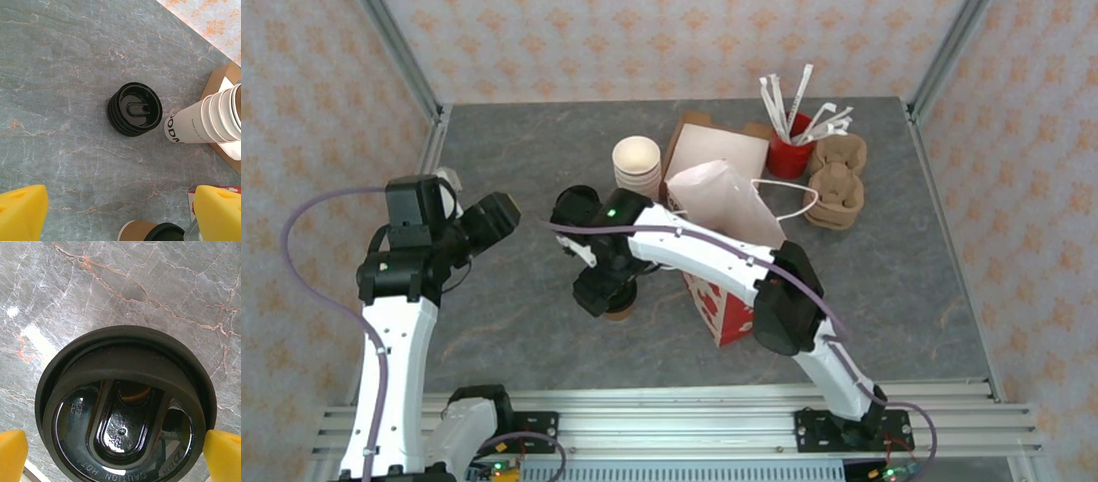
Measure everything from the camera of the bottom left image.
Determine the lateral and vertical displacement of the end effector required to align it with the takeout coffee seen at (125, 411) in the gripper frame. [centimetres]
=> 0.4 cm to the right; 1.7 cm up
